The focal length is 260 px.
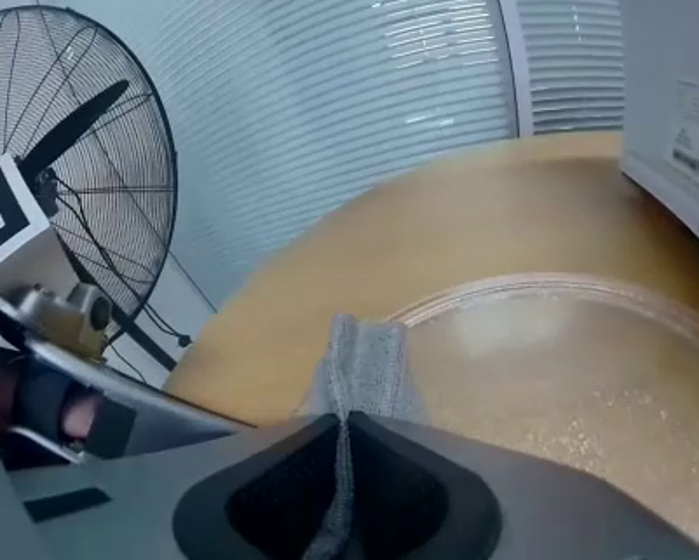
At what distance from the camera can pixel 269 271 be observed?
27.2 cm

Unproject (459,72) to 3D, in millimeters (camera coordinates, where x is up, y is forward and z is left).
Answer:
(409, 422, -217)

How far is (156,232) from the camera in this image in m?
0.466

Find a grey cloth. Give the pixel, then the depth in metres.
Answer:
(358, 361), 0.119 metres

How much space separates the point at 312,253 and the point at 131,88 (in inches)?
19.85

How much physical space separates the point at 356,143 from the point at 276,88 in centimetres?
21.6

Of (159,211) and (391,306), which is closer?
(391,306)

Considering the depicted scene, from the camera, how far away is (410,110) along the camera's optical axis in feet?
1.597

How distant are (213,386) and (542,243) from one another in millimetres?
269

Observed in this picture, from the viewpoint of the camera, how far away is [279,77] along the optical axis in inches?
18.62

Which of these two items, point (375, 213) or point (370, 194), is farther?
point (370, 194)

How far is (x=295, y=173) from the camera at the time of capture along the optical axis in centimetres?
61.0

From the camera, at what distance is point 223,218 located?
72.2cm

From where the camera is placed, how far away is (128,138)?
1.236ft

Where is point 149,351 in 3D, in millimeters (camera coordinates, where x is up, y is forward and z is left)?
(-194, 601, 548)

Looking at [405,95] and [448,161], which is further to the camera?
[405,95]

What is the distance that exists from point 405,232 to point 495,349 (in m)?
0.151

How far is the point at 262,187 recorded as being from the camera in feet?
2.111
